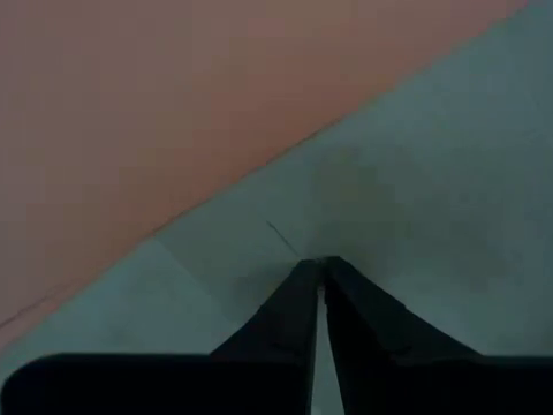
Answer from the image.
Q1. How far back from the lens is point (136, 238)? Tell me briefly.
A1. Point (136, 238) sits 10 centimetres from the camera.

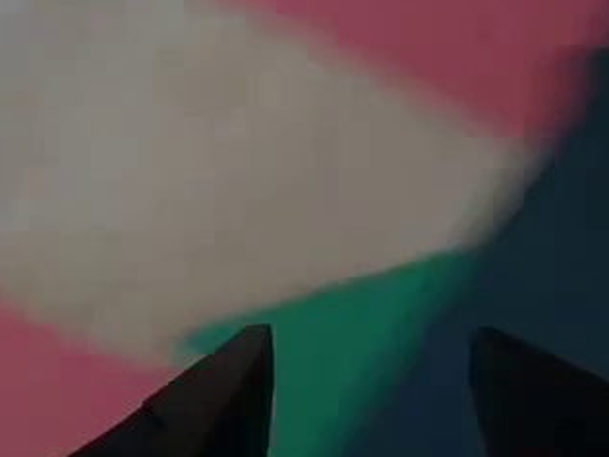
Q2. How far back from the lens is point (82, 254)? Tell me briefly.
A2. Point (82, 254) sits 21 centimetres from the camera.

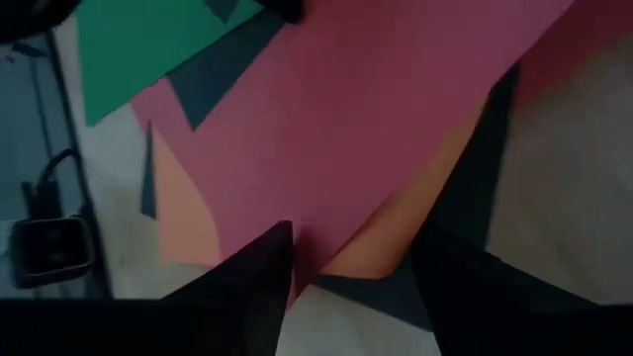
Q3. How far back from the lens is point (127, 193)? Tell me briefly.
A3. Point (127, 193) sits 25 centimetres from the camera.

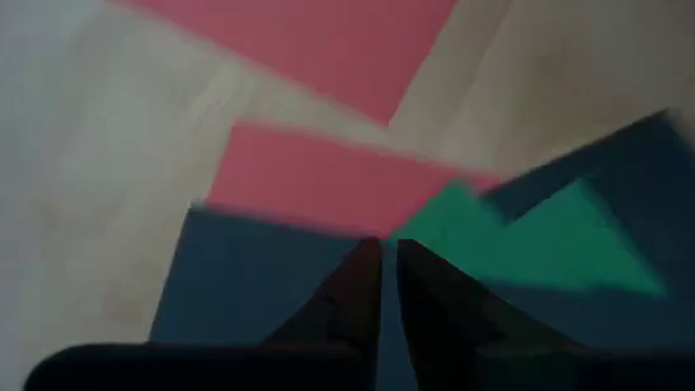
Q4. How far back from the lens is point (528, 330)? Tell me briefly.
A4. Point (528, 330) sits 6 centimetres from the camera.

